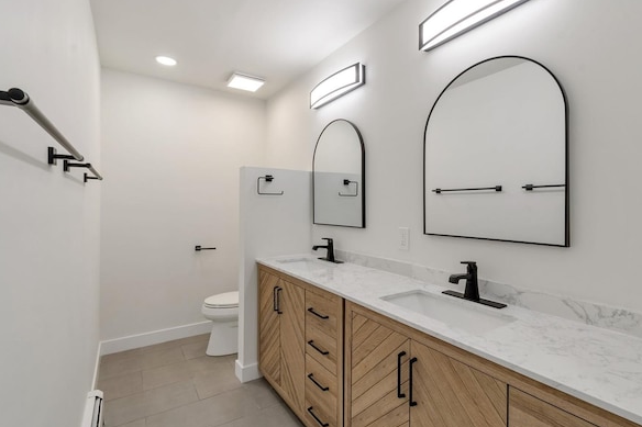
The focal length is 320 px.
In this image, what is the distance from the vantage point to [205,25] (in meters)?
2.34

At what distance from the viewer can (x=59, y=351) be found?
3.81 ft

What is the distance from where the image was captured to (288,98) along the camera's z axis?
341 centimetres

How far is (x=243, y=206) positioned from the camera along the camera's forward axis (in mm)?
2529

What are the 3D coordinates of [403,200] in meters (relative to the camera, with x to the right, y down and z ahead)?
(0.52, -0.08, 2.03)

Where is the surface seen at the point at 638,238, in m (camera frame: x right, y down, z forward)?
(1.10, 0.09, 1.10)

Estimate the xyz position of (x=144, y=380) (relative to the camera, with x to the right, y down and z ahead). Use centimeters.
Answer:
(-135, 128, 253)

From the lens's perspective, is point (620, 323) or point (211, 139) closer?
point (620, 323)

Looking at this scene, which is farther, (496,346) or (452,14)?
(452,14)

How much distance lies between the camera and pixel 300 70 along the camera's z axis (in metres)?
3.07

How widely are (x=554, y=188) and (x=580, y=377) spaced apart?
0.77 meters

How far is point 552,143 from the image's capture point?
1.31 meters

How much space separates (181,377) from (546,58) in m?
3.06

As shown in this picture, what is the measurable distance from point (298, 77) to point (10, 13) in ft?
8.79

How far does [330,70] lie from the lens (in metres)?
2.75

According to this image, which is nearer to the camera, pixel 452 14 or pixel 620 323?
pixel 620 323

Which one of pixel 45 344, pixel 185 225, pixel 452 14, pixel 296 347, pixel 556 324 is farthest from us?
pixel 185 225

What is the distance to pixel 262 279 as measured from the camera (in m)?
2.48

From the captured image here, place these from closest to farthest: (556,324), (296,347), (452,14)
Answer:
(556,324)
(452,14)
(296,347)

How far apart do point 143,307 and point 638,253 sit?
3603 mm

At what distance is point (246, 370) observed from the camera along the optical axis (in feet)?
8.23

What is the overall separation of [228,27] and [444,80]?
63.2 inches

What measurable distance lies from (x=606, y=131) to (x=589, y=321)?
712 millimetres
